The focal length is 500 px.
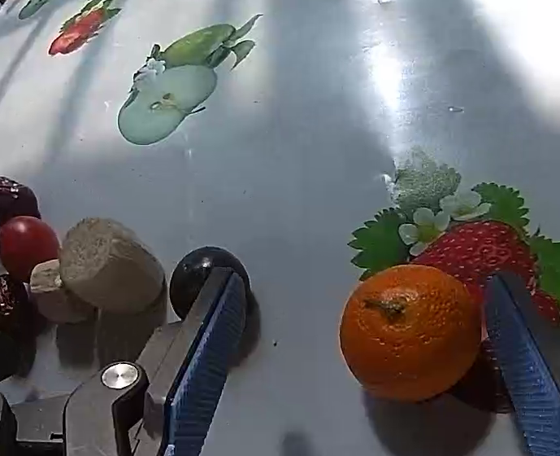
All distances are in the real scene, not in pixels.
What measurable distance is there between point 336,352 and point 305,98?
11.3 cm

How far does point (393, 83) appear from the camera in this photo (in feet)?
0.639

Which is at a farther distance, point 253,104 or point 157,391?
point 253,104

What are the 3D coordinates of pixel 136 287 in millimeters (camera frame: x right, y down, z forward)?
(-51, 22, 172)

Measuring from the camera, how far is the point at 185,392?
83 millimetres

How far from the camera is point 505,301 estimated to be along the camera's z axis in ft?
0.327

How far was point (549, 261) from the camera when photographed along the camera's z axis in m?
0.130

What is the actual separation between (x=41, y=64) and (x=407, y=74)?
1.004ft

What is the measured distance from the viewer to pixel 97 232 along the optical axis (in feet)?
0.564

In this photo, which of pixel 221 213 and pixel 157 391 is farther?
pixel 221 213

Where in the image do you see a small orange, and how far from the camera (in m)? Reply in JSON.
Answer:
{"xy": [411, 343], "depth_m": 0.109}

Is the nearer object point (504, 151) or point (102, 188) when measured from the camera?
point (504, 151)

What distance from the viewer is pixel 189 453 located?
8.0 centimetres

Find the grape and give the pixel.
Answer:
(200, 278)

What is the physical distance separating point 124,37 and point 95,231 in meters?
0.197

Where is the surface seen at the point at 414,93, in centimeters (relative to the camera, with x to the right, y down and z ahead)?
(5.3, -5.3, 18.7)

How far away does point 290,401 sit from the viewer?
0.470 feet

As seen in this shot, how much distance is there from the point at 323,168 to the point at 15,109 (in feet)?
0.874

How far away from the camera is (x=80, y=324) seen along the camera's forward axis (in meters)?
0.193
